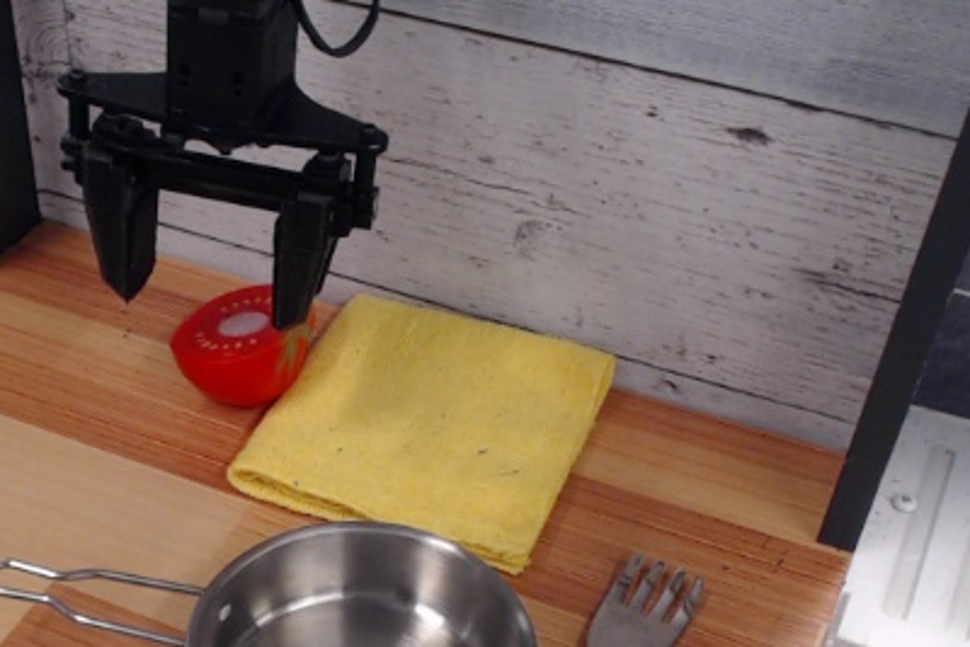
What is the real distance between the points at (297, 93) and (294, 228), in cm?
4.5
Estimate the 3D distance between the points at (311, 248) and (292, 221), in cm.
1.0
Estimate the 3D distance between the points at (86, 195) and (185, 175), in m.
0.032
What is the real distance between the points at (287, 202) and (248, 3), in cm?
6.0
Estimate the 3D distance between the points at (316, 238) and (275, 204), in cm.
1.9
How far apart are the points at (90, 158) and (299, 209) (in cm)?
6.6
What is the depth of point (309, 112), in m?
0.447
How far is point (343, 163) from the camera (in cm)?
44.7
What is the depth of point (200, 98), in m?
0.431
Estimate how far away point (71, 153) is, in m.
0.462
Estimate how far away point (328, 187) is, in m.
0.442
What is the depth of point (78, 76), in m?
0.454
